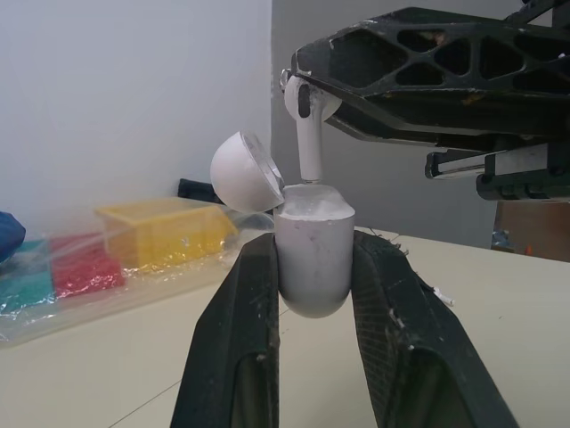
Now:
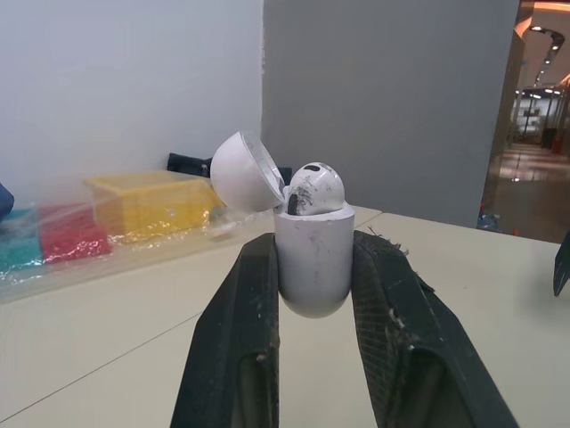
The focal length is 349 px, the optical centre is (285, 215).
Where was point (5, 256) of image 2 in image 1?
[17, 294]
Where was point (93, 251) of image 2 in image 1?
[107, 285]
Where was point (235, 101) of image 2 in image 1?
[244, 126]
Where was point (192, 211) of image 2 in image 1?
[207, 240]
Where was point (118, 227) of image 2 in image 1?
[132, 260]
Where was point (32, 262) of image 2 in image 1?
[44, 300]
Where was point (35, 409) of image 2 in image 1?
out of view
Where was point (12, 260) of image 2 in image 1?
[24, 299]
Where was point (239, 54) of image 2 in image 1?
[247, 81]
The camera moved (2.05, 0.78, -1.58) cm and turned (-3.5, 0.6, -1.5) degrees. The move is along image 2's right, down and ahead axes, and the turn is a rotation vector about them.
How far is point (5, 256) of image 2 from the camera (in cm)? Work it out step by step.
Same point in image 1: (17, 294)
Lens distortion: small
With the camera's turn undone = (17, 294) rotated by (3.5, -0.6, 1.5) degrees = (13, 265)
Parallax in y = 265 - 256 = 9 px, too small to triangulate
Depth by eye ≈ 37.0 cm
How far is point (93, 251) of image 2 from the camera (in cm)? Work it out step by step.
Same point in image 1: (107, 285)
Lens distortion: small
With the camera's turn undone = (107, 285) rotated by (3.5, -0.6, 1.5) degrees = (103, 259)
Parallax in x = 103 - 93 = 10 px
Pixels from centre = 103 - 285 = -182 px
Depth = (focal length · move right - pixels from centre · move ahead) / parallax = (349 · 2.05 - (-182) · (-1.58)) / 10 = (715.45 - 287.56) / 10 = 427.89 / 10 = 42.8 cm
